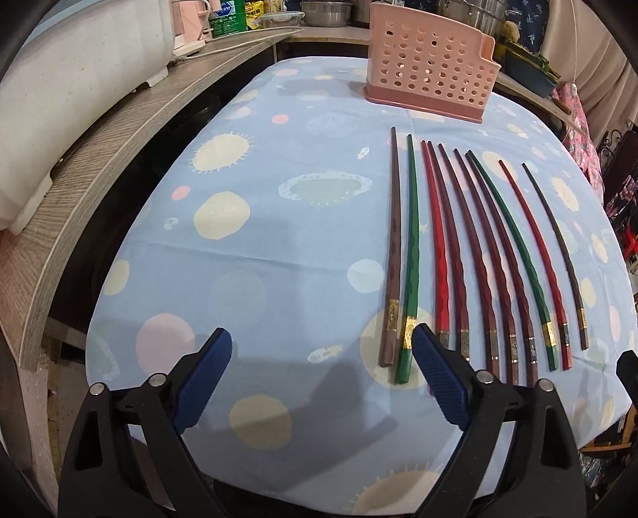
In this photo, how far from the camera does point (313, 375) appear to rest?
4.88 inches

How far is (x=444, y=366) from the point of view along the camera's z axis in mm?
77

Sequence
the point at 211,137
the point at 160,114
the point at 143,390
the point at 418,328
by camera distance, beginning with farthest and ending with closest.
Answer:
the point at 211,137, the point at 160,114, the point at 418,328, the point at 143,390

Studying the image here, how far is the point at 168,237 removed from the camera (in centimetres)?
17.1

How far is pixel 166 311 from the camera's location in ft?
0.463

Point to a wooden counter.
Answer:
[99,160]

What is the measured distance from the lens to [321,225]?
0.570 feet

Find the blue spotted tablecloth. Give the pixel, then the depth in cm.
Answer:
(258, 259), 16.1 cm

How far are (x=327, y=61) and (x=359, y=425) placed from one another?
0.571 meters

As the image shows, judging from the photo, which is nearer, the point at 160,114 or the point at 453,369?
the point at 453,369

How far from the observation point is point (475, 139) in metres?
0.241

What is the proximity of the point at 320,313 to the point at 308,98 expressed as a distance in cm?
28.5

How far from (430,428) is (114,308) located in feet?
0.769

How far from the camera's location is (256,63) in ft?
1.328

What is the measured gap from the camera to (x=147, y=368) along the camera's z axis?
12.0cm

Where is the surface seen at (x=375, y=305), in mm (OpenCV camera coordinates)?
(33, 28, 145)

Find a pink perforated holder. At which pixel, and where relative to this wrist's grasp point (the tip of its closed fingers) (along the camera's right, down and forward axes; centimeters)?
[431, 71], offset (14.3, -27.3, 9.0)

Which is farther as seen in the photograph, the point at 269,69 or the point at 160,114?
the point at 269,69

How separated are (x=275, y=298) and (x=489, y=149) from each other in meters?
0.302

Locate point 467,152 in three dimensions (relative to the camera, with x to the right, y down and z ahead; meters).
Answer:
(0.169, -0.121, 0.223)

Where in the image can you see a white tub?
(79, 79)
